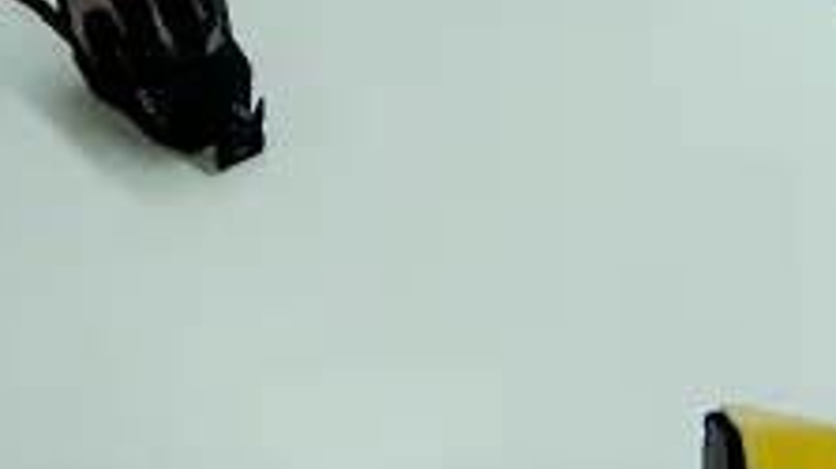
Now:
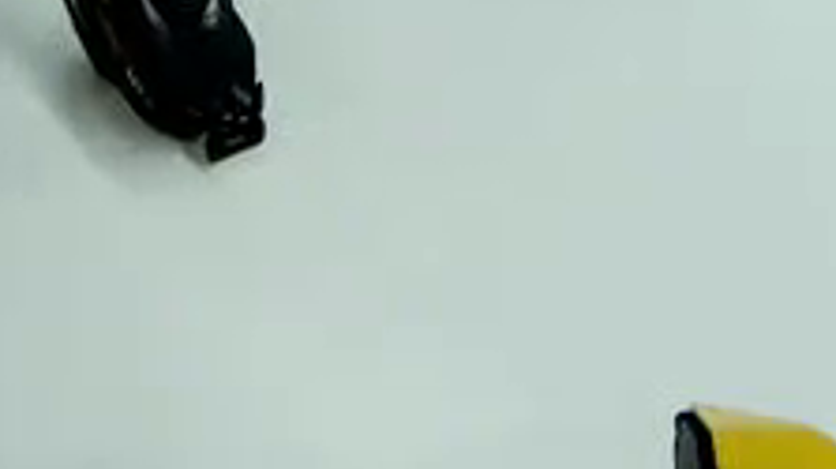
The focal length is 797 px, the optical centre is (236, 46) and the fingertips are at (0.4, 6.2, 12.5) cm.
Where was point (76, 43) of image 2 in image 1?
[75, 71]
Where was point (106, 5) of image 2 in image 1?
[121, 34]
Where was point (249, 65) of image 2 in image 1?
[246, 85]
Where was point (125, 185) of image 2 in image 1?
[134, 197]
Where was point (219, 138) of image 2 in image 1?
[227, 149]
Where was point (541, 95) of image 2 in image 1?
[504, 101]
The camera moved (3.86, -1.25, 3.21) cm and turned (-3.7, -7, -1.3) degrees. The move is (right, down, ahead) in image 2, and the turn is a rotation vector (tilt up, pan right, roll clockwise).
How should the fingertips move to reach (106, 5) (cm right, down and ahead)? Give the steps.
Same point in image 1: (121, 34)
Lens distortion: small
Corrected for the turn = (121, 34) rotated by (3.7, 7, 1.3) degrees = (220, -19)
Parallax in x = 220 - 106 = 114 px
Pixels from centre = 220 - 236 = -16 px
Depth = (focal length * move right - pixels from centre * move ahead) / parallax = (797 * 3.86 - (-16) * 3.21) / 114 = (3076.42 - (-51.36)) / 114 = 3127.78 / 114 = 27.4 cm
Right of the camera = (x - centre x) * depth / focal length = (106 - 236) * 27.4 / 797 = -4.5 cm
Down from the camera = (y - centre y) * depth / focal length = (5 - 46) * 27.4 / 797 = -1.4 cm
From the fingertips = (right, down, depth) - fingertips = (-4.5, -1.4, 27.4) - (0.4, 6.2, 12.5) = (-4.9, -7.6, 14.9) cm
Between the fingers? no
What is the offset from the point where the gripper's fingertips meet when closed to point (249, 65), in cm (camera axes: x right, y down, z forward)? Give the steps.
Same point in image 1: (246, 85)
Lens distortion: small
Corrected for the turn = (246, 85) rotated by (3.7, 7, 1.3) degrees = (344, 35)
Parallax in x = 344 - 249 = 95 px
Pixels from centre = 344 - 236 = 108 px
Depth = (focal length * move right - pixels from centre * move ahead) / parallax = (797 * 3.86 - 108 * 3.21) / 95 = (3076.42 - 346.68) / 95 = 2729.74 / 95 = 28.7 cm
Right of the camera = (x - centre x) * depth / focal length = (249 - 236) * 28.7 / 797 = 0.5 cm
Down from the camera = (y - centre y) * depth / focal length = (65 - 46) * 28.7 / 797 = 0.7 cm
From the fingertips = (right, down, depth) - fingertips = (0.5, 0.7, 28.7) - (0.4, 6.2, 12.5) = (0.1, -5.5, 16.2) cm
Between the fingers? no
